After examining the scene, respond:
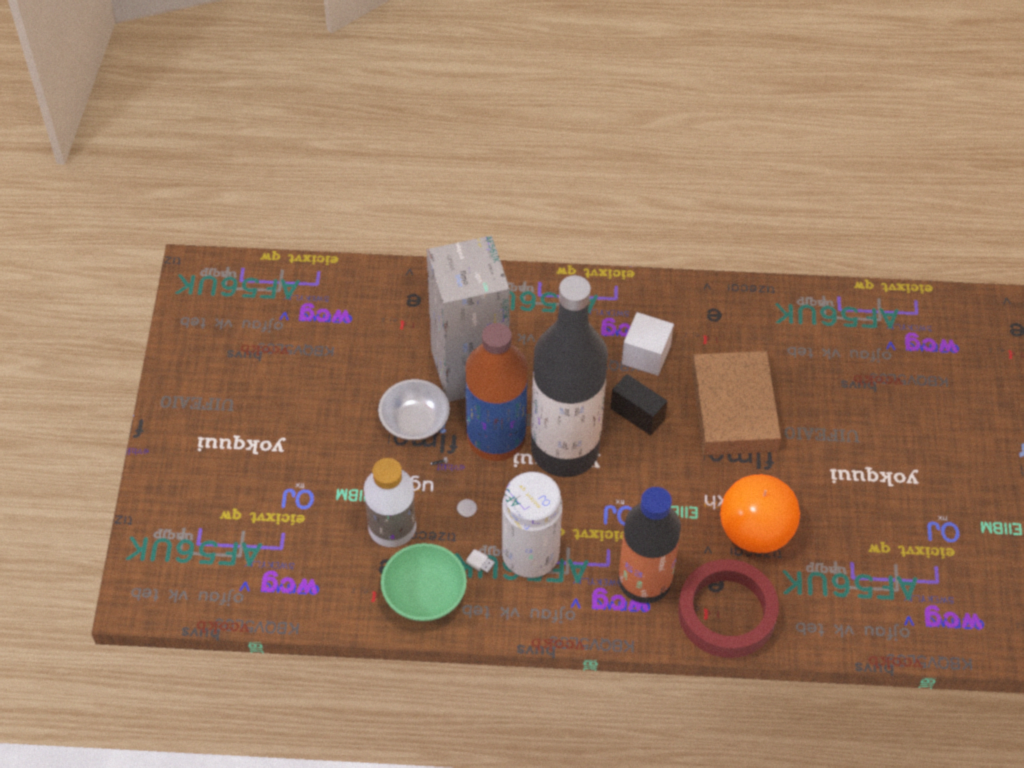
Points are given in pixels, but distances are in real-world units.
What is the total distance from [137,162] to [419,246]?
0.516 m

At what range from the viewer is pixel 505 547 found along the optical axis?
199.0 cm

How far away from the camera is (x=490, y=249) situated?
2.014 metres

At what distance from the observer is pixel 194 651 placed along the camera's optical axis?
2.740 m

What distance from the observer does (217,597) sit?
78.81 inches

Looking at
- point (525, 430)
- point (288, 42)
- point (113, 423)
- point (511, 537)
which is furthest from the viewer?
point (288, 42)

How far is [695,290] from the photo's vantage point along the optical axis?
2225 millimetres

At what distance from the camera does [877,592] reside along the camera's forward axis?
2012 millimetres

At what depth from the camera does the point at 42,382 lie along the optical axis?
9.811ft

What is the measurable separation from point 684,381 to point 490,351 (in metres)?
0.301

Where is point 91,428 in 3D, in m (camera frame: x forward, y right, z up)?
(2.945, -0.652, -0.069)

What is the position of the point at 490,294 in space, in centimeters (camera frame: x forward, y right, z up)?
(198.6, -2.2, 9.4)

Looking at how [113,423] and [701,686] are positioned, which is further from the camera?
[113,423]

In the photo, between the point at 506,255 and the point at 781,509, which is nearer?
the point at 781,509

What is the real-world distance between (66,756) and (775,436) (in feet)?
3.152

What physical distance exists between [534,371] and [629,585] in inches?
9.64

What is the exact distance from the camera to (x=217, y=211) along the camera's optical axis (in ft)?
10.431

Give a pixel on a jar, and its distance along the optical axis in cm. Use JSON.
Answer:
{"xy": [531, 524], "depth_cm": 191.9}
